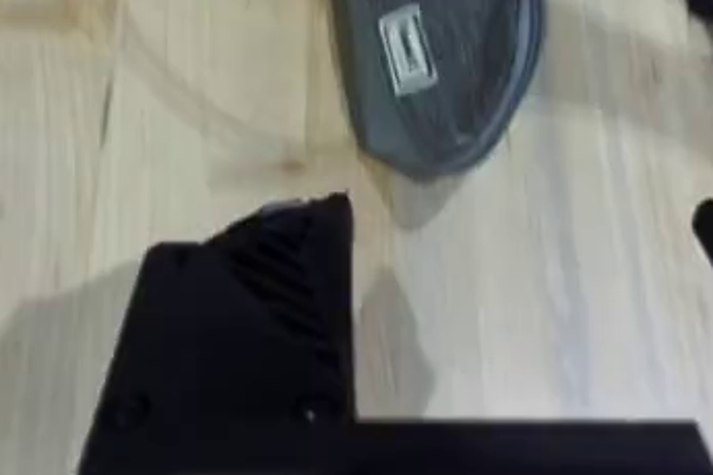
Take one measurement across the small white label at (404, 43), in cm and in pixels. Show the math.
Physical size ≈ 3.9 cm
Opposite edges: (396, 10), (417, 90)
Size in pixels = √((417 − 396)² + (90 − 10)²) = 83 px
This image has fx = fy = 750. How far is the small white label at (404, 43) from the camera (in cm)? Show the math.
Depth = focal length × physical size ÷ size in pixels = 750 × 3.9 ÷ 83 = 35.2 cm
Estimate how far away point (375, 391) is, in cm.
32.9
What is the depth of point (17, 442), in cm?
26.3
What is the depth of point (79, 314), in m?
0.28
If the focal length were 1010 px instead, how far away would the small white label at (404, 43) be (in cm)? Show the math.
Depth = focal length × physical size ÷ size in pixels = 1010 × 3.9 ÷ 83 = 47.5 cm
